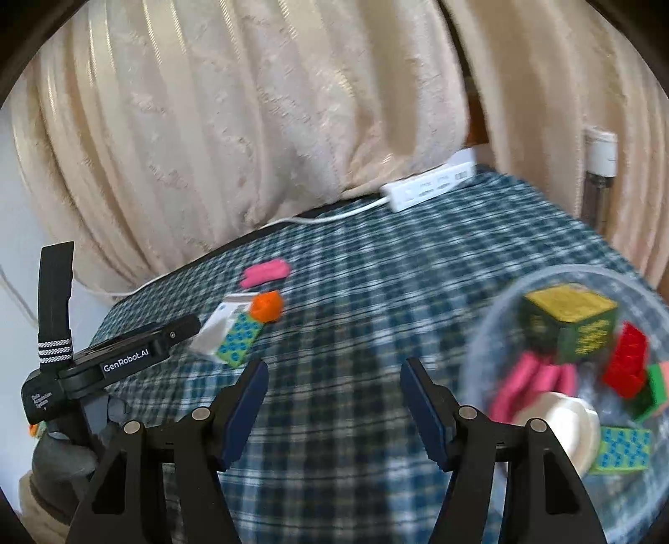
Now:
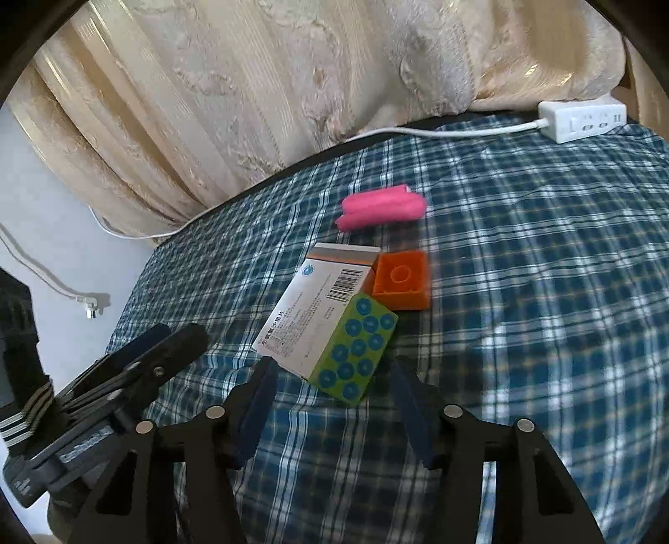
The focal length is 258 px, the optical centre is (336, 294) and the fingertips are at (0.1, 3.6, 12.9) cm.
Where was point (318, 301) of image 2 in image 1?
[225, 320]
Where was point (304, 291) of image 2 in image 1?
[219, 317]
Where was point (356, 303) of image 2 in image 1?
[240, 316]
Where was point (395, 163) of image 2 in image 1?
[284, 244]
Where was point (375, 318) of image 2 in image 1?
[249, 323]
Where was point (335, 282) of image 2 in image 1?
[234, 311]
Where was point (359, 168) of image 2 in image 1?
[262, 249]
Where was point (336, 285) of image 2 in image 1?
[234, 312]
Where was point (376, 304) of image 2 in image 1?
[250, 317]
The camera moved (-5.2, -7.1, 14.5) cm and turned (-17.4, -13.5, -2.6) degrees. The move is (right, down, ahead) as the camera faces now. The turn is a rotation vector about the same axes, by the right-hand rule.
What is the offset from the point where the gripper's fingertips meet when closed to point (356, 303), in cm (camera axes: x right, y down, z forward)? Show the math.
Match in image 1: (240, 316)
Lens distortion: small
Without the rotation = (240, 316) rotated by (17.4, 13.5, 2.6) degrees = (305, 234)
Shift in y = 234 - 303 = -69 px
Pixels from centre = 234 - 294 = -60 px
Depth = (focal length · move down - pixels from centre · move ahead) / shift = (258 · (-7.1) - (-60) · 14.5) / (-69) = (-1831.8 - (-870)) / (-69) = -961.8 / (-69) = 13.9 cm
Right of the camera = (x - centre x) · depth / focal length = (356 - 336) · 13.9 / 258 = 1.1 cm
Down from the camera = (y - centre y) · depth / focal length = (303 - 294) · 13.9 / 258 = 0.5 cm
From the fingertips = (right, down, depth) - fingertips = (1.1, 0.5, 13.9) - (0.1, 3.6, 12.9) = (1.0, -3.1, 1.0) cm
Is that point where the fingertips would close? no
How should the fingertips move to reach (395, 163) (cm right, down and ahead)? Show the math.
Match in image 1: (284, 244)
Lens distortion: too large to triangulate
Depth by eye ≈ 26.7 cm
Right of the camera ≈ 6.9 cm
Down from the camera ≈ -15.2 cm
From the fingertips = (right, down, depth) - fingertips = (6.9, -15.2, 26.7) - (0.1, 3.6, 12.9) = (6.8, -18.8, 13.8) cm
Is that point where the fingertips would close? no
